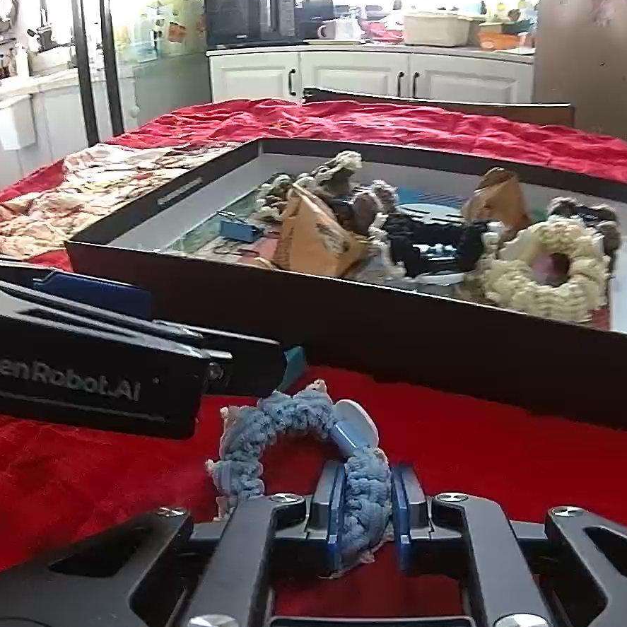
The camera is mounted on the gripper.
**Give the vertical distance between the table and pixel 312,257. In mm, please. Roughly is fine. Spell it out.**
Twenty-three millimetres.

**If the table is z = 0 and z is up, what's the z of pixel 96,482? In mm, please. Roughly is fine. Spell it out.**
Zero millimetres.

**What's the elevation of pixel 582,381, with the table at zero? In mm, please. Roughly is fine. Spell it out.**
Nineteen millimetres.

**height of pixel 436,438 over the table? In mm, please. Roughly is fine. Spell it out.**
Zero millimetres.

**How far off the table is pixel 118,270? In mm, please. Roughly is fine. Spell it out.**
Twenty-seven millimetres.

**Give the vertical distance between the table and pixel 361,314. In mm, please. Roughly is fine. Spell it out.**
Twenty-seven millimetres.

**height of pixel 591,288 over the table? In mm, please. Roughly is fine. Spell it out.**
Twenty-two millimetres.

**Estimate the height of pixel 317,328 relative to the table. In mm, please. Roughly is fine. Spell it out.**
Seventeen millimetres.

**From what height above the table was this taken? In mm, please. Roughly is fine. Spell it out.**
One hundred forty-two millimetres.

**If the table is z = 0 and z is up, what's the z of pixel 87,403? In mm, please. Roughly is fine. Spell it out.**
Seventy-one millimetres.

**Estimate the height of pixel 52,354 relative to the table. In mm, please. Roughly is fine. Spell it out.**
Eighty-four millimetres.

